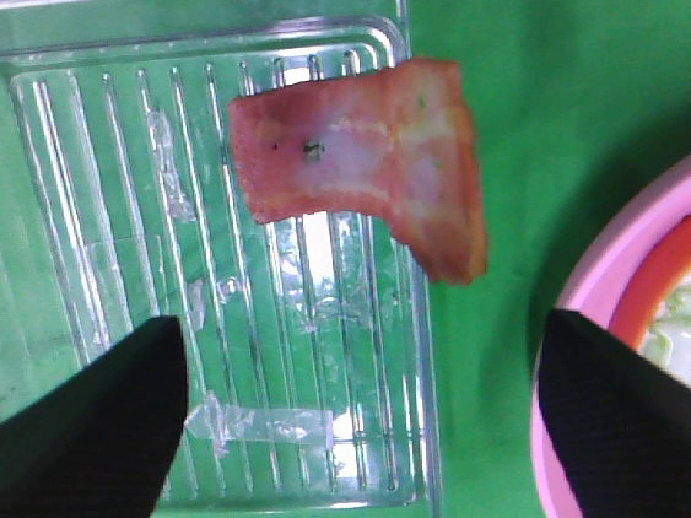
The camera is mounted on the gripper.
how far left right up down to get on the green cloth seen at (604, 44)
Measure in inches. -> 2.9 inches to the right / 2.0 inches up
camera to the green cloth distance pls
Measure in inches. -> 7.3 inches
